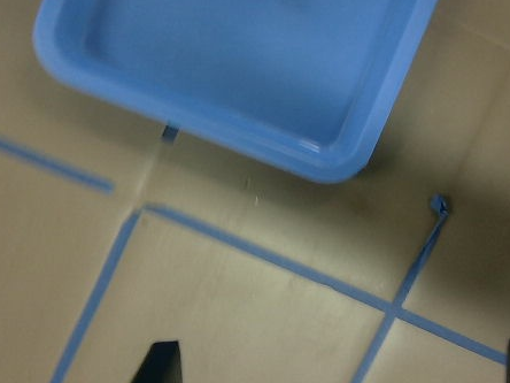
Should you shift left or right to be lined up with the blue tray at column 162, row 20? left
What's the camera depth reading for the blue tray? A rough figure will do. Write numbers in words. forty-two centimetres
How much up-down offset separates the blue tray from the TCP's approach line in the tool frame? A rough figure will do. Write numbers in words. up by thirteen centimetres
